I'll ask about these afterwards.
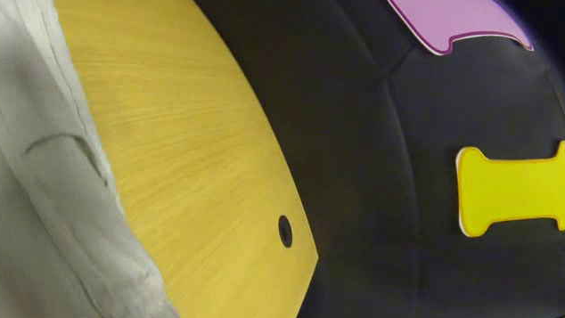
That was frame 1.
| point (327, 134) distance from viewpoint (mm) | 552 |
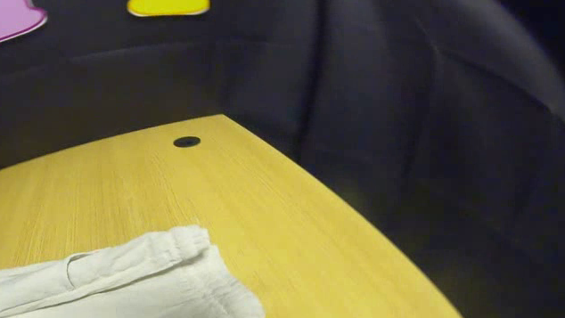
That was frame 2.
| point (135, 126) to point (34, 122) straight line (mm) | 220 |
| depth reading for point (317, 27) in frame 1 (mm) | 467 |
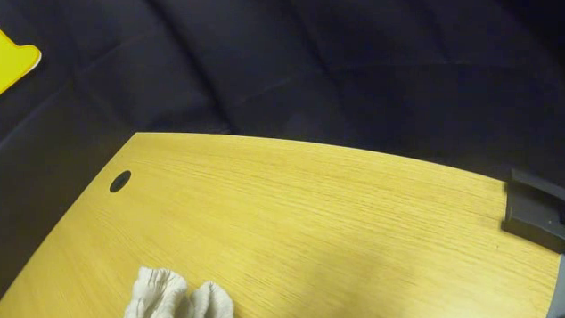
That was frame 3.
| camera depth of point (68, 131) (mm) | 428 |
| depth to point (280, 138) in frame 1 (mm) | 602 |
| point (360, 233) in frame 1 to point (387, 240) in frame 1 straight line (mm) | 64 |
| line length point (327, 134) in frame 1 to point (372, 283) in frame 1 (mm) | 367 |
